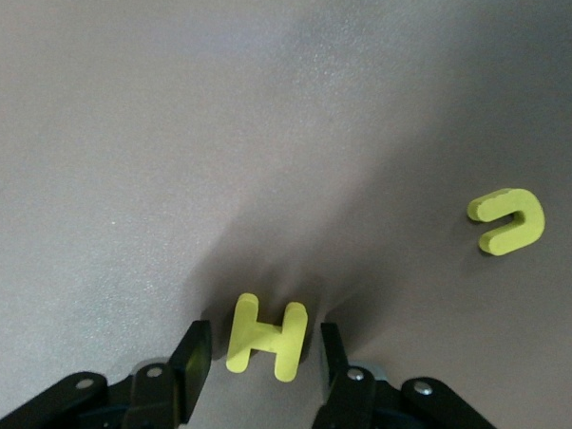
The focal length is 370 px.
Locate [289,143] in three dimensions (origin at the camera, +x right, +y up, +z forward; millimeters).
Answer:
(1, 28, 147)

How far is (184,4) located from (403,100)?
0.093 metres

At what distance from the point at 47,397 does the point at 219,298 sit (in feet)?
0.221

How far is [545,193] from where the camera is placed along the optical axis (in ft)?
0.482

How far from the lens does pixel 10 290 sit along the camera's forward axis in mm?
156

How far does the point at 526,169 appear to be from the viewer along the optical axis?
14.6 cm

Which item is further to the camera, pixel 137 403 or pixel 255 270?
pixel 255 270

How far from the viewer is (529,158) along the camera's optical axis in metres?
0.146

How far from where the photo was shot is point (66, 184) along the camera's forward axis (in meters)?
0.151

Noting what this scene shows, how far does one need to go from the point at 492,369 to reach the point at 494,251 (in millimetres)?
53

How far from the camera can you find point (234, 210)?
15.1 cm

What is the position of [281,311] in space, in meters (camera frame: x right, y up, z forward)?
(-0.002, -0.041, 0.154)

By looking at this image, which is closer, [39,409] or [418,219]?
[39,409]

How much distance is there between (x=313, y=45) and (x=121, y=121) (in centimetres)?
8.2

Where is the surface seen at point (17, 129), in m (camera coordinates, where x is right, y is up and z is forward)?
(-0.110, 0.035, 0.149)

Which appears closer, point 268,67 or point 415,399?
point 415,399

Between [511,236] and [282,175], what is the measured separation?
93mm

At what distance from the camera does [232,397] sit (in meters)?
0.159

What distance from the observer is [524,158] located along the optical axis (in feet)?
0.478

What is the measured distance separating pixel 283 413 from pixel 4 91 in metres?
0.177

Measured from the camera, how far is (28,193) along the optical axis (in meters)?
0.152
